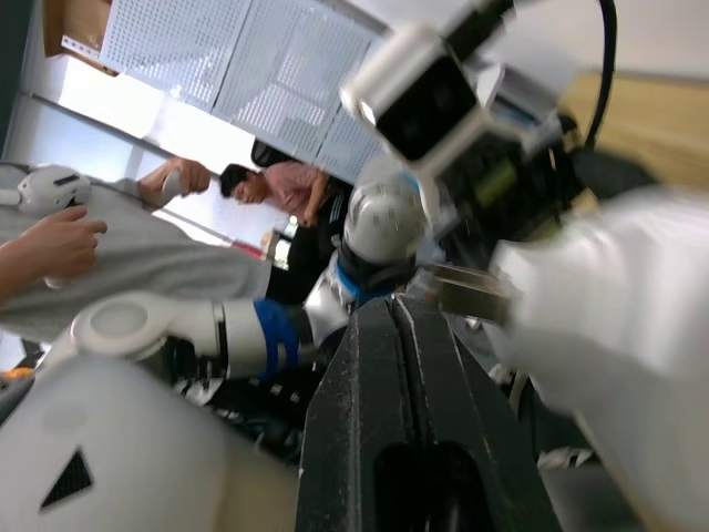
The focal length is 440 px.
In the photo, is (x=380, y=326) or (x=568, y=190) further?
(x=568, y=190)

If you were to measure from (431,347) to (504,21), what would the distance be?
0.163 m

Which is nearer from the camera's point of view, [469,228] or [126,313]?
[469,228]

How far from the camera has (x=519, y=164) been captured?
0.609ft

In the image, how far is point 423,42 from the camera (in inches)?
6.55

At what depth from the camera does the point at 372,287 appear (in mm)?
339

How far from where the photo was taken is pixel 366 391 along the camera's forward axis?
0.064 metres

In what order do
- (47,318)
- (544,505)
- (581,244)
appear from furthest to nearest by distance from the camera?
1. (47,318)
2. (581,244)
3. (544,505)

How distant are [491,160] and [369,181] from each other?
125mm

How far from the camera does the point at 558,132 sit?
18.1cm

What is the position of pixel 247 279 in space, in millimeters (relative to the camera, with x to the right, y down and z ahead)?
(-236, 32, 960)

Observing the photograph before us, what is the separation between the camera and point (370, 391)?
0.211ft

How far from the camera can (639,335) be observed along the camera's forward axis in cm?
8.3

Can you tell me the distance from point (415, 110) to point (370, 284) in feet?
0.582

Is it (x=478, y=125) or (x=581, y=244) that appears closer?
(x=581, y=244)

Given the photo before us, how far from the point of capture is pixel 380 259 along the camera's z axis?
1.064ft

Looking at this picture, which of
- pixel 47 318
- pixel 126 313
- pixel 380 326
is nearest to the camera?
pixel 380 326

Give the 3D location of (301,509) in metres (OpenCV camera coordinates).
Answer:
(-0.007, 0.031, 0.055)

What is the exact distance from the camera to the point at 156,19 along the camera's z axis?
1.348 m

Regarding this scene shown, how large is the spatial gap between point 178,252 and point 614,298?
949 millimetres

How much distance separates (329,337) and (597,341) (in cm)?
28.9

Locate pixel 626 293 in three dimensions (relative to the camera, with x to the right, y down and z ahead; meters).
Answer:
(0.056, 0.006, 0.088)
